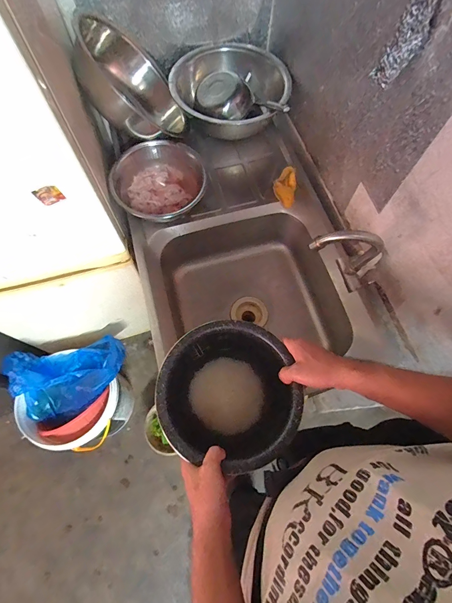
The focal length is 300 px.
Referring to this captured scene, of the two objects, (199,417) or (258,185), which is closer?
(199,417)

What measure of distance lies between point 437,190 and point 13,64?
2.124ft

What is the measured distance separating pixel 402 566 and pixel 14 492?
1546mm

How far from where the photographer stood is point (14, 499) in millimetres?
1227

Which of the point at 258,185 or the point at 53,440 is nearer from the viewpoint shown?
the point at 258,185

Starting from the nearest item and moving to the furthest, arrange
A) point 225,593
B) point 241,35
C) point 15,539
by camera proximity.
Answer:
point 225,593 < point 241,35 < point 15,539

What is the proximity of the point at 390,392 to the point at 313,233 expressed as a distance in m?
0.524

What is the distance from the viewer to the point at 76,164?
0.538m

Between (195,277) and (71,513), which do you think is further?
(71,513)

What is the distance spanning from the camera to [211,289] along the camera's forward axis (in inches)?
36.16

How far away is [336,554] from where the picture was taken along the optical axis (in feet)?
0.813

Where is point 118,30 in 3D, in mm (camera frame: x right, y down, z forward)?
(-296, -748, 837)

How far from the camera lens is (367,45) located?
0.589 m

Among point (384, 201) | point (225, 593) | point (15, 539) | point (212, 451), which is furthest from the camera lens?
point (15, 539)

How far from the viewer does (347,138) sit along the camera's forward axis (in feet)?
2.331

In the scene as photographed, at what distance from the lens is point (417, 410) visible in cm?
39.0

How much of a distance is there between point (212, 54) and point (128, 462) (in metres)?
1.494

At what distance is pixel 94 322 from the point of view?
47.28 inches

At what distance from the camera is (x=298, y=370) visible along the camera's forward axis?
0.454m

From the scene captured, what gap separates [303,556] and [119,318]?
1.073 metres

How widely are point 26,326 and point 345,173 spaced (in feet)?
3.874

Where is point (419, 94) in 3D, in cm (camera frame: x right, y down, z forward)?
(31.7, -33.9, 49.5)

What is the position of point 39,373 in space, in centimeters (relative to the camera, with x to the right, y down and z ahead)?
(-63.6, 24.7, 103.5)
